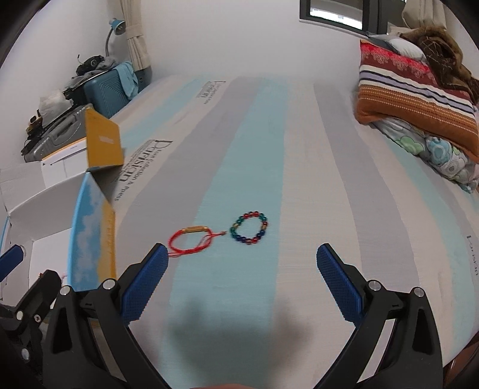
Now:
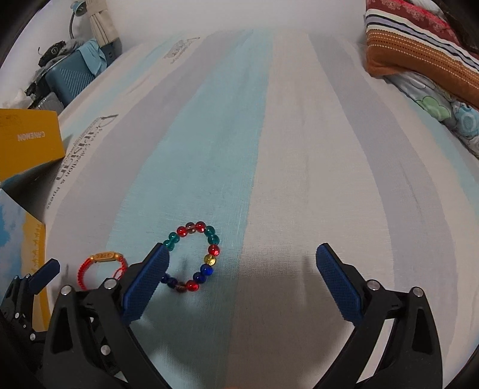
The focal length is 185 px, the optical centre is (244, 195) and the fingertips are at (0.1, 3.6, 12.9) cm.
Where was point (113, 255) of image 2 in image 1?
[202, 227]
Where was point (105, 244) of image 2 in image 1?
[191, 222]
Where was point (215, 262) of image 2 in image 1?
[266, 229]
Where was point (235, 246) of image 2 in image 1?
[275, 223]
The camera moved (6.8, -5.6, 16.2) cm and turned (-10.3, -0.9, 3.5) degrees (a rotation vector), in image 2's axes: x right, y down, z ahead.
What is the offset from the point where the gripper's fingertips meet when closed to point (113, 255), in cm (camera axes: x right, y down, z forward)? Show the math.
In image 1: (202, 227)
Lens distortion: too large to triangulate
Depth ≈ 14.3 cm
Right of the camera ≈ -13.1 cm
Down from the camera ≈ 6.0 cm
Offset = (right, down, depth) − fingertips = (-13.1, 6.0, 14.3) − (0.1, 3.6, 12.9) = (-13.2, 2.4, 1.4) cm
Between the fingers? no
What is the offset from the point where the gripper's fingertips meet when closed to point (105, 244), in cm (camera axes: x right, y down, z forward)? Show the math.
In image 1: (191, 222)
Lens distortion: too large to triangulate
Depth ≈ 15.6 cm
Right of the camera ≈ -15.4 cm
Down from the camera ≈ 5.4 cm
Offset = (right, down, depth) − fingertips = (-15.4, 5.4, 15.6) − (0.1, 3.6, 12.9) = (-15.5, 1.8, 2.7) cm
Between the fingers? no
